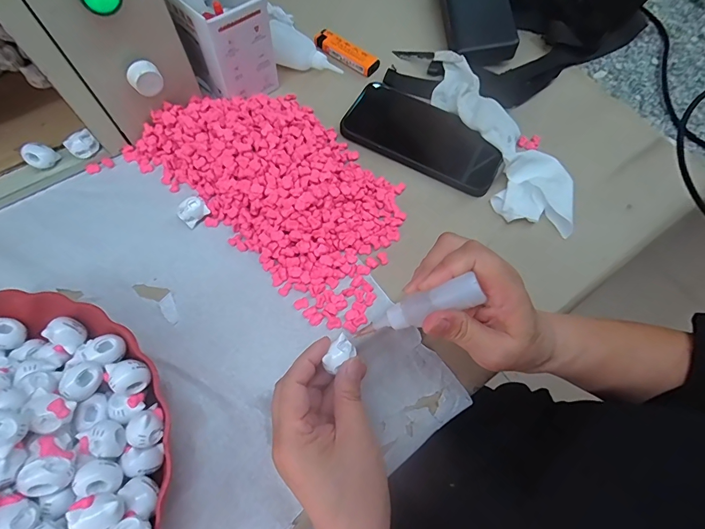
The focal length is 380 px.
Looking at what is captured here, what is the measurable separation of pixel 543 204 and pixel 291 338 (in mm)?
262

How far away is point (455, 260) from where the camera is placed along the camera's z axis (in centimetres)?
23.1

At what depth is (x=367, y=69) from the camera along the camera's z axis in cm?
43.2

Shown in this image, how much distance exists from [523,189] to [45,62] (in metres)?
0.408

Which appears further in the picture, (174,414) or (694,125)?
(694,125)

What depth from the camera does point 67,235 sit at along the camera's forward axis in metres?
0.348

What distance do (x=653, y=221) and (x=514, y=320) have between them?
235mm

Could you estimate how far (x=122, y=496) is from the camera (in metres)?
0.229

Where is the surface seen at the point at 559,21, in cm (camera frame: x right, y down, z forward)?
(24.3, -28.5, 45.0)

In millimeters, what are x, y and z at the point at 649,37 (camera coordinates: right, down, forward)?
(368, -281, 475)

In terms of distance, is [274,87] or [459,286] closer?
[459,286]

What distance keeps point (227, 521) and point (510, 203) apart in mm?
342

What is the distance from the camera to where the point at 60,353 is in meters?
0.284

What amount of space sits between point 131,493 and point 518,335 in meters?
0.257

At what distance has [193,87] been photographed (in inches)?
14.98

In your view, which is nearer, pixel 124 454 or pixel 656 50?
pixel 124 454

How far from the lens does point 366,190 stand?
0.357 metres

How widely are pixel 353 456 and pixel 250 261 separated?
0.613ft

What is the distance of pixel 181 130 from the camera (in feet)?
1.192

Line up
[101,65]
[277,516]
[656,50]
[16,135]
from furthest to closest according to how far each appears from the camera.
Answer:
[656,50] → [16,135] → [101,65] → [277,516]

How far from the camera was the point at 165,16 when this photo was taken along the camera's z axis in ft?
1.034

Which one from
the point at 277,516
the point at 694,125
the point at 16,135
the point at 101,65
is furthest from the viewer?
the point at 694,125

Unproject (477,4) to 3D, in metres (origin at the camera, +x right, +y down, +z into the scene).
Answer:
(0.150, -0.313, 0.461)
